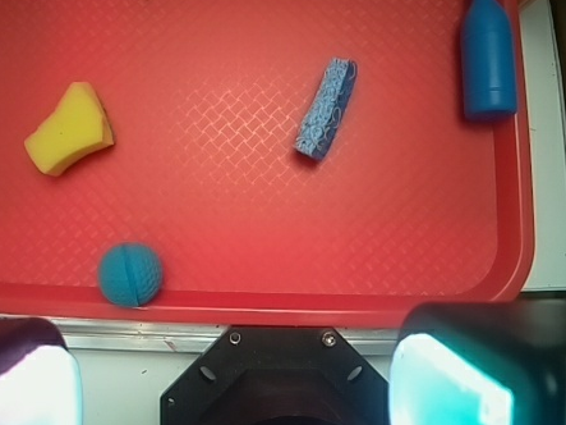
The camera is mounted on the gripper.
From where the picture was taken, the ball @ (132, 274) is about 24cm away.
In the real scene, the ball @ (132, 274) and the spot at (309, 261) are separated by 12cm, point to point.
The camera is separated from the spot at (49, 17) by 28cm.
